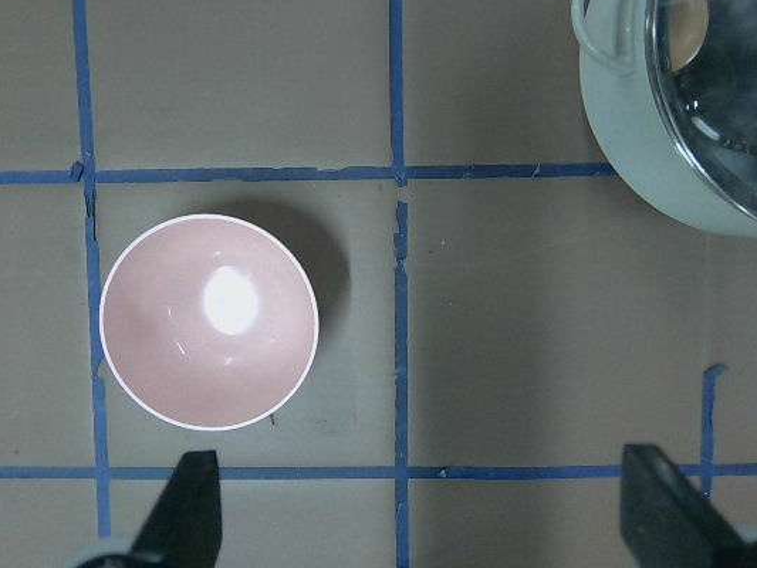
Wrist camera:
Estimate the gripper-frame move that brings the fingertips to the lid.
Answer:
Right by 23.3 centimetres / up by 15.1 centimetres / forward by 30.3 centimetres
